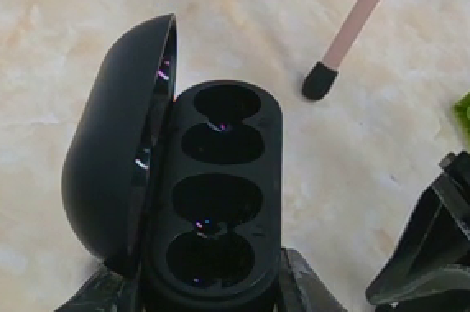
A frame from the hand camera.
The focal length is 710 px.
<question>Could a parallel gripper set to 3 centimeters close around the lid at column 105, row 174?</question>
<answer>Yes</answer>
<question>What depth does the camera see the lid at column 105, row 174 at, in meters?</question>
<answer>Somewhere near 0.12 meters.</answer>
